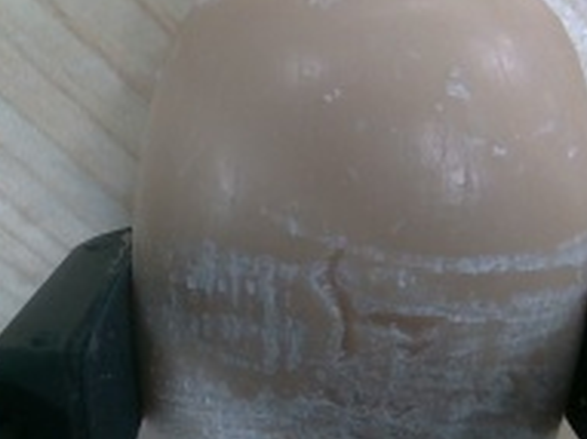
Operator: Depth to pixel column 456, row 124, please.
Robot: About 2.3 inches
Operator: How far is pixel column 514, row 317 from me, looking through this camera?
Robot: About 2.5 inches
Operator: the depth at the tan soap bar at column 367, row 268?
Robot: About 2.3 inches
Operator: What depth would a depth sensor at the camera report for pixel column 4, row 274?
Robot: About 4.0 inches
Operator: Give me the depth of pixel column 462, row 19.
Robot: About 2.4 inches
